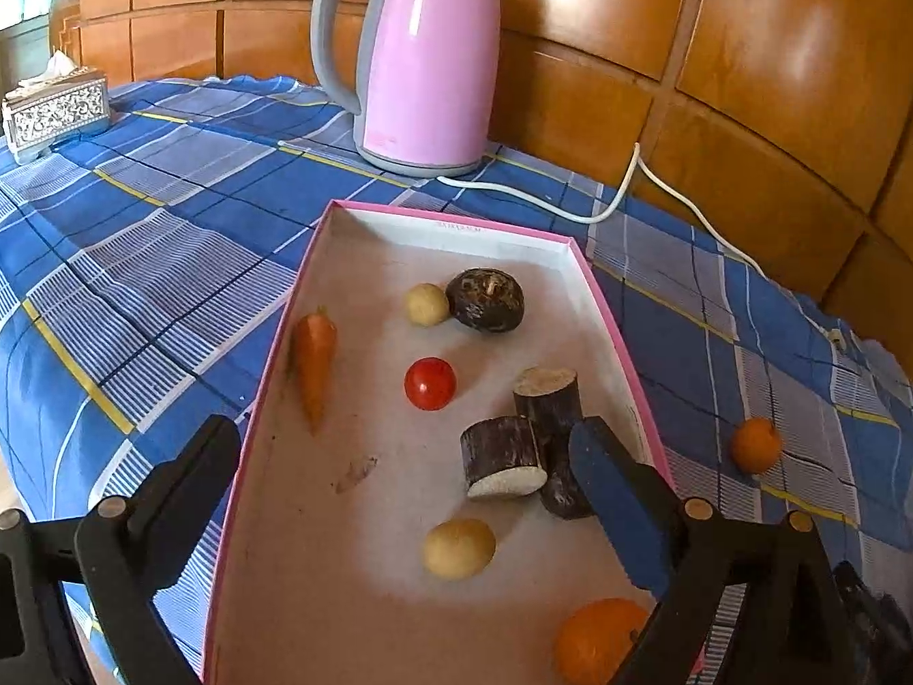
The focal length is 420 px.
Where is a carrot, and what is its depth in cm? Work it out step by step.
Pixel: (316, 358)
Endpoints: (304, 418), (318, 310)
Size in the image = √((318 − 304)² + (418 − 310)²) = 109 px
Real size ≈ 5.5 cm
Depth = focal length × real size ÷ size in the image = 420 × 5.5 ÷ 109 = 21.2 cm
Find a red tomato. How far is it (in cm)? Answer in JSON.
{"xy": [429, 383], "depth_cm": 19.5}
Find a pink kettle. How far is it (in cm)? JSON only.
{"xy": [421, 61], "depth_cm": 34.2}
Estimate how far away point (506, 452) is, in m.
0.155
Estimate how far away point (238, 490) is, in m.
0.135
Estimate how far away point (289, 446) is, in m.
0.179
